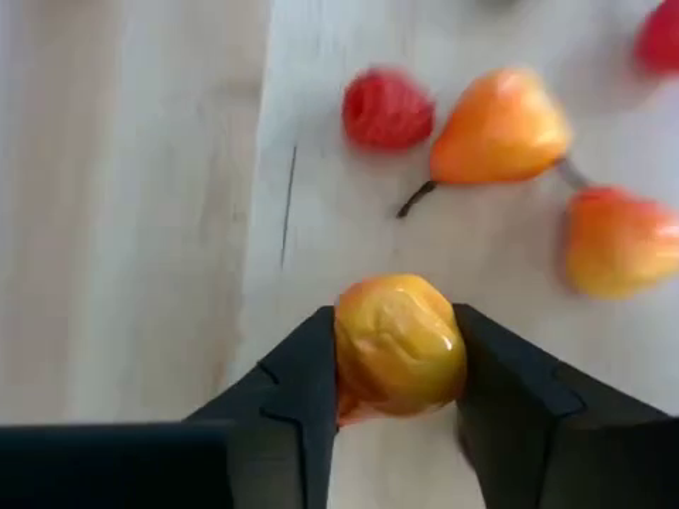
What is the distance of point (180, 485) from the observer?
37 mm

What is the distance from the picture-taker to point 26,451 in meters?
0.036

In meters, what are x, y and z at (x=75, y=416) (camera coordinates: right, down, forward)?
(-0.072, 0.045, 0.129)

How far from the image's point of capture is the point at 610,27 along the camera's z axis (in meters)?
0.148

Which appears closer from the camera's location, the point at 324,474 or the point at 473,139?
the point at 324,474

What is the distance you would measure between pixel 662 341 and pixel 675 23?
9.6 cm

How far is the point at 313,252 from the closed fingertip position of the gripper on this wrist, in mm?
41

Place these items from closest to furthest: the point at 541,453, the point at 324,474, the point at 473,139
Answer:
1. the point at 541,453
2. the point at 324,474
3. the point at 473,139

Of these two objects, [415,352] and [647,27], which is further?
[647,27]

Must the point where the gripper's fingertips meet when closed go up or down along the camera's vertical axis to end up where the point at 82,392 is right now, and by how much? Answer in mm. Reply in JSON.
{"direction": "down", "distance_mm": 20}

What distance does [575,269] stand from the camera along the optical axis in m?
0.127

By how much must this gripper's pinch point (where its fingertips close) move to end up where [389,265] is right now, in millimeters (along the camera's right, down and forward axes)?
(0, -15, 29)

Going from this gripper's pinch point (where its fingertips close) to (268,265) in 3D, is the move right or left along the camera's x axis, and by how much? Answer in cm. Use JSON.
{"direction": "left", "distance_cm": 3.6}

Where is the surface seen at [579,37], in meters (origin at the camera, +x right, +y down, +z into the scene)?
(0.079, -0.072, 0.147)

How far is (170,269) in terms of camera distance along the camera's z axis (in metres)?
0.134

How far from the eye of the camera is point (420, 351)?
0.086 meters

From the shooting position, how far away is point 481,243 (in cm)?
13.9

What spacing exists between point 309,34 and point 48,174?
8.7 cm

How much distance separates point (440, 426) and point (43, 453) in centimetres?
11.6

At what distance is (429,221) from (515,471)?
0.082 metres

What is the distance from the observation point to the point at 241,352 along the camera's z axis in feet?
0.436

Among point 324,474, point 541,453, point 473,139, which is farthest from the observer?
point 473,139

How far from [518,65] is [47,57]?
0.473ft

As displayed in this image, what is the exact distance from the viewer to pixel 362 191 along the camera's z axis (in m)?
0.139

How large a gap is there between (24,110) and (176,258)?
0.202 ft

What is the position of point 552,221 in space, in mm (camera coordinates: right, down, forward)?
(67, -10, 141)

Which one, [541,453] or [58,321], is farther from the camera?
[58,321]
